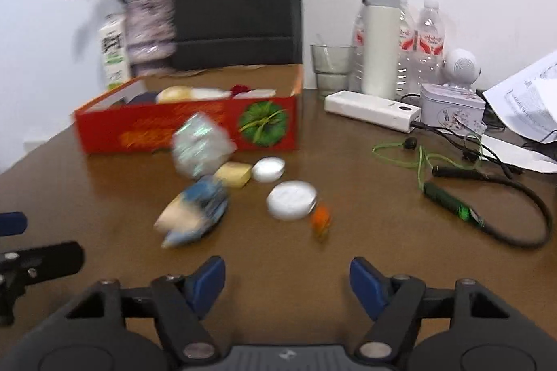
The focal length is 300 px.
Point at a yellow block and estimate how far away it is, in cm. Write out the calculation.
Position in the image: (233, 174)
Edge pixels: (214, 174), (251, 175)
Apparent span = sqrt((251 - 214)^2 + (175 - 174)^2) = 37 px
True span: about 3.8 cm
Depth = focal length * true span / apparent span = 300 * 3.8 / 37 = 30.8 cm
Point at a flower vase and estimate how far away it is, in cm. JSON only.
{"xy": [151, 28], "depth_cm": 52.2}
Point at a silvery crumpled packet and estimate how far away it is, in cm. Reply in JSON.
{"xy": [201, 146], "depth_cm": 28.8}
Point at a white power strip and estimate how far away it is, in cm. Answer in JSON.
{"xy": [373, 112], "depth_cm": 43.4}
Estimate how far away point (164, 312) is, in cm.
7.0
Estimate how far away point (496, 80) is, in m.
0.53
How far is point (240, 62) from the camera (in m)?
0.54
